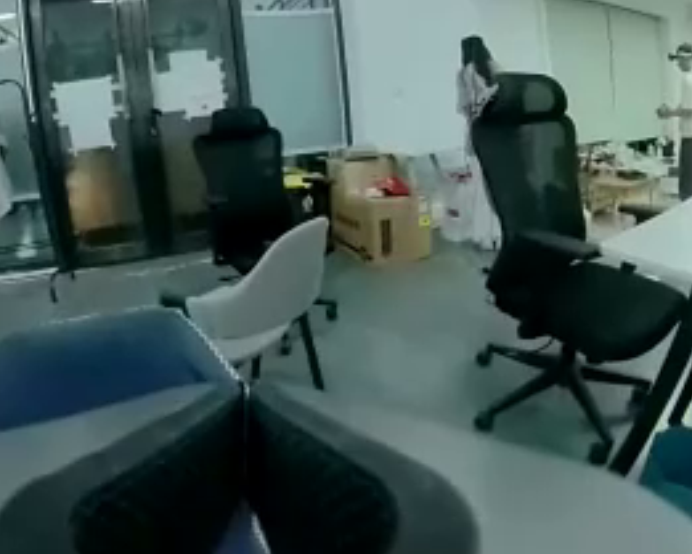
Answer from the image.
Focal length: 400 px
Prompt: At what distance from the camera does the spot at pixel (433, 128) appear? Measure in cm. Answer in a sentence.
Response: Along the camera's viewing axis, the spot at pixel (433, 128) is 335.8 cm out.

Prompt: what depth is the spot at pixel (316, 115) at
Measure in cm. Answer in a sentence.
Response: In this image, the depth of the spot at pixel (316, 115) is roughly 326.0 cm.

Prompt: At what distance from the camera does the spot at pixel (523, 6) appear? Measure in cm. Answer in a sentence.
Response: In this image, the depth of the spot at pixel (523, 6) is roughly 344.8 cm.

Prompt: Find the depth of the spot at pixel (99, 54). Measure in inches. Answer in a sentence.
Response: The depth of the spot at pixel (99, 54) is 91.7 in.

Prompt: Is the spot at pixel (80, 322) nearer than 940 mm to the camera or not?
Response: yep

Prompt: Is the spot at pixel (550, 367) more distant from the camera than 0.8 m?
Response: yep

